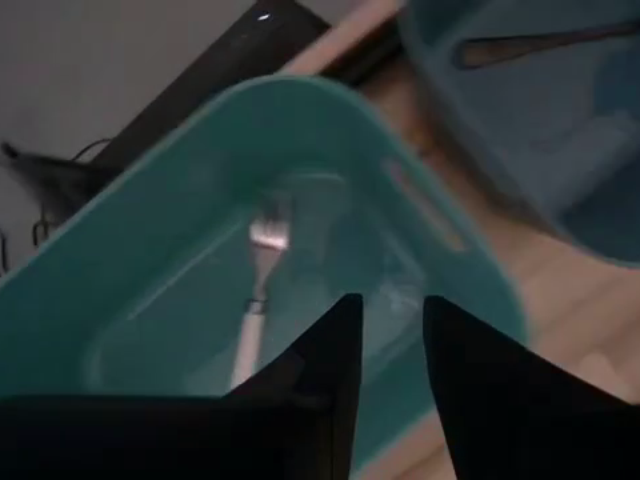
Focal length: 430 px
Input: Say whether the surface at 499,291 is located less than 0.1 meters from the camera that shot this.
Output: No.
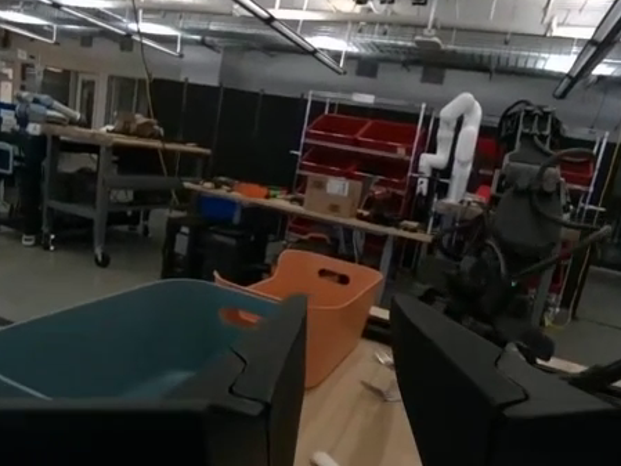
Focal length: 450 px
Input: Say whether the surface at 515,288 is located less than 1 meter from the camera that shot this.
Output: Yes.
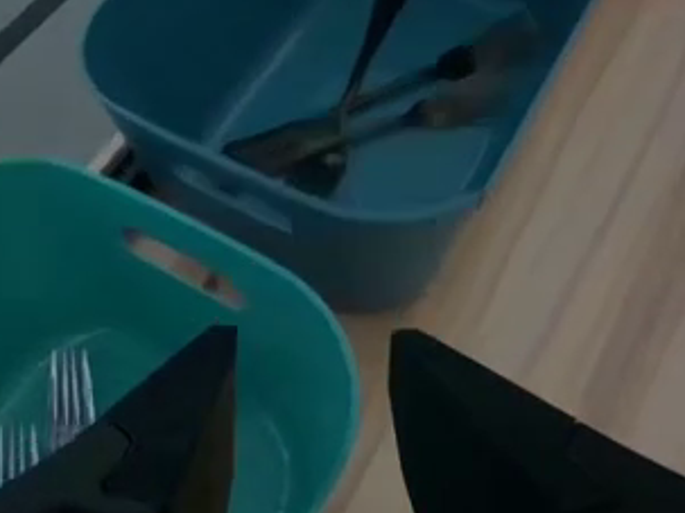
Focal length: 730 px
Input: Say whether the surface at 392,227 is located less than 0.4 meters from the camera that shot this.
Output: Yes.
